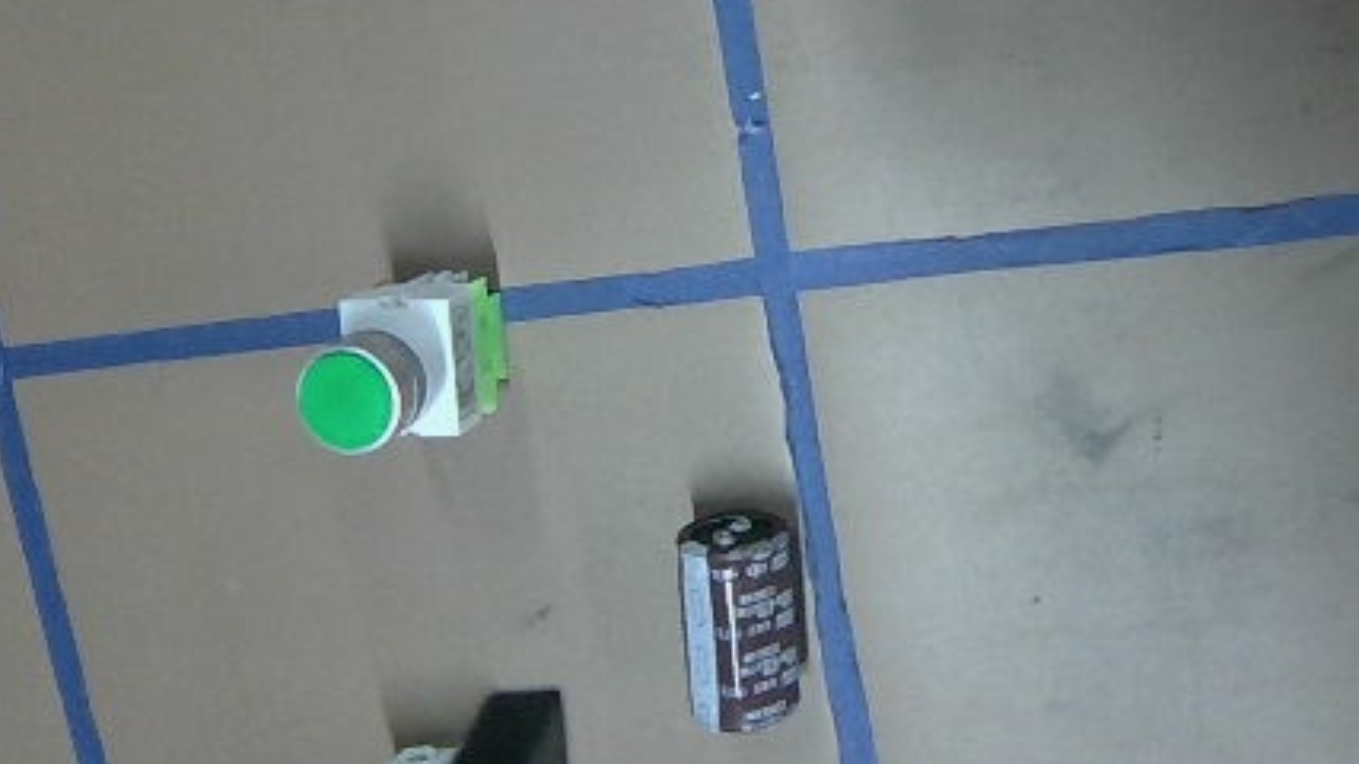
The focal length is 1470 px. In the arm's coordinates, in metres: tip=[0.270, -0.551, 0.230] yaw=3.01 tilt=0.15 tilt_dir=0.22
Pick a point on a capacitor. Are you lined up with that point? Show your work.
Capacitor: at (736, 555)
Going straight down, the gripper lands at: (1061, 269)
Gap right in the image ≈ -0.082 m
Gap up in the image ≈ -0.071 m
Image right, in the arm's axes = (cos(yaw), sin(yaw)) = (cos(3.01), sin(3.01)) = (-0.991, 0.131)
Image up, in the arm's axes = (-sin(yaw), cos(yaw)) = (-0.131, -0.991)
Move = gap right × image right + gap up × image up = -0.082 × (-0.991, 0.131) + (-0.071) × (-0.131, -0.991) = (0.091, 0.060) m
Target = tip + move = (0.270, -0.551) + (0.091, 0.060) = (0.361, -0.491) m
Distance to move = √(0.091² + 0.060²) = 0.109 m
Lined up (within 0.02 m)? 0.109 ≥ 0.02, so no
